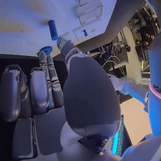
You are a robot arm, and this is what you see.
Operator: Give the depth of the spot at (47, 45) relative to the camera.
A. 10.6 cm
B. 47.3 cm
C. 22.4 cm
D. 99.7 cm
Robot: C.
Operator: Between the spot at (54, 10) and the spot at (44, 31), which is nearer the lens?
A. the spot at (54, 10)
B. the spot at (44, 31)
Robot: A.
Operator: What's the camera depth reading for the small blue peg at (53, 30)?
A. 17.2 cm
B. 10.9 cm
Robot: B.
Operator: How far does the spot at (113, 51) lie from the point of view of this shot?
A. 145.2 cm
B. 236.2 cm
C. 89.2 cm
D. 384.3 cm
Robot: A.
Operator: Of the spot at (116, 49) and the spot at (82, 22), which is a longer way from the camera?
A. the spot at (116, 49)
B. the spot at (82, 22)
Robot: A.
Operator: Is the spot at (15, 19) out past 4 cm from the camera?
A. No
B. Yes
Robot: B.
